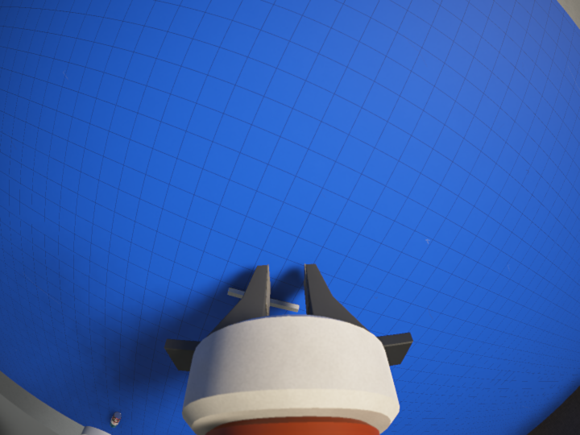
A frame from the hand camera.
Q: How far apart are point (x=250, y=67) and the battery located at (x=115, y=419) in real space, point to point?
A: 15.4 inches
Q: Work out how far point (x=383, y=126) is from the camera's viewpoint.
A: 5.5 inches
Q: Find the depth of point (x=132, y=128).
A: 5.5 inches
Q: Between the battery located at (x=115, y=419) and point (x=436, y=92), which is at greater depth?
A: the battery located at (x=115, y=419)
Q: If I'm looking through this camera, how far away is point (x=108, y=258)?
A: 6.7 inches
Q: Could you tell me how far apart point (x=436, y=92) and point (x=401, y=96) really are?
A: 0.9 inches
